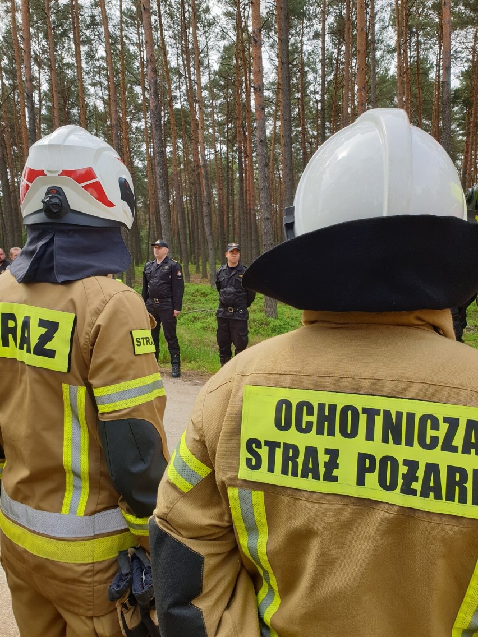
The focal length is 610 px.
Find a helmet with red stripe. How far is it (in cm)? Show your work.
Pixel: (76, 182)
Edges: (24, 167), (133, 198)
Size in the image = sqrt((133 - 24)^2 + (198 - 167)^2) = 113 px
Actual size: about 25.0 cm
Distance from the camera = focal length * actual size / size in the image = 610 * 25.0 / 113 = 135.0 cm
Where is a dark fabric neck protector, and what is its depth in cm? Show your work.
Pixel: (69, 253)
Edges: (14, 259), (127, 249)
Size in the image = sqrt((127 - 14)^2 + (259 - 249)^2) = 113 px
Actual size: about 24.3 cm
Distance from the camera = focal length * actual size / size in the image = 610 * 24.3 / 113 = 131.2 cm
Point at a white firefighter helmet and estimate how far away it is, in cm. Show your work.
Pixel: (376, 176)
Edges: (295, 192), (451, 160)
Size in the image = sqrt((451 - 295)^2 + (192 - 160)^2) = 159 px
Actual size: about 23.3 cm
Distance from the camera = focal length * actual size / size in the image = 610 * 23.3 / 159 = 89.4 cm
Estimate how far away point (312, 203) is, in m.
0.933
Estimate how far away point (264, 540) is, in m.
0.901
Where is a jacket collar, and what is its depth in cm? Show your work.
Pixel: (386, 318)
Edges: (302, 316), (453, 323)
Size in the image = sqrt((453 - 302)^2 + (323 - 316)^2) = 151 px
Actual size: about 22.0 cm
Distance from the camera = focal length * actual size / size in the image = 610 * 22.0 / 151 = 88.9 cm
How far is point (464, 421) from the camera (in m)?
0.819
